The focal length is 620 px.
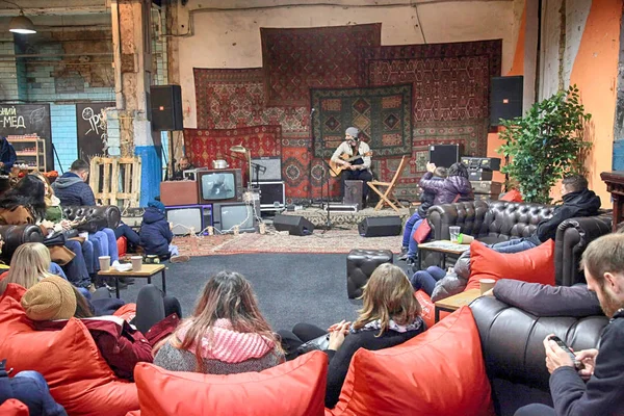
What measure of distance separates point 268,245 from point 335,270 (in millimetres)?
1706

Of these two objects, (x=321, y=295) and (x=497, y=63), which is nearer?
(x=321, y=295)

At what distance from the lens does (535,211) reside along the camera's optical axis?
6.27 meters

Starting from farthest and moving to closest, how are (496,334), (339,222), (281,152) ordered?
(281,152)
(339,222)
(496,334)

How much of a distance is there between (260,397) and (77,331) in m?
1.01

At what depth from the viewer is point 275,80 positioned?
11445mm

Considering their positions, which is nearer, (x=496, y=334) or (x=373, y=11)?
(x=496, y=334)

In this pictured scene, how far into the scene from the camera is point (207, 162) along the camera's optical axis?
11.7m

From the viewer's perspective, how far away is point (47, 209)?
633 centimetres

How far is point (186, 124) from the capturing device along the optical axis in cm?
1160

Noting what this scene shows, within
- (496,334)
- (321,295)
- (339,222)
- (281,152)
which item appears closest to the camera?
(496,334)

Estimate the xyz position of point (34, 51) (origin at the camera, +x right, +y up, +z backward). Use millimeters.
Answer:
(-5973, 3373, -13289)

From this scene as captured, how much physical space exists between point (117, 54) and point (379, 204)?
5013mm

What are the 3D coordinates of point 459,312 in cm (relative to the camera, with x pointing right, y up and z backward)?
(58, -41, -243)

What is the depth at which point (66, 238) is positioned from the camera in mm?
6039

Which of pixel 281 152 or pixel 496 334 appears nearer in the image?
pixel 496 334

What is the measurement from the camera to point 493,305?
2467 millimetres

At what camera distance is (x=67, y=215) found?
22.8 ft

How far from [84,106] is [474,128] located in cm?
802

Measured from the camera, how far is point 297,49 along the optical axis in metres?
11.4

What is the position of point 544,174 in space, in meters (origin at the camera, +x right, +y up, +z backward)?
(2.66, 0.39, -7.05)

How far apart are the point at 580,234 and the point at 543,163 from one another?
7.96ft

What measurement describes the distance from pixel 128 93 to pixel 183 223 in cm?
261
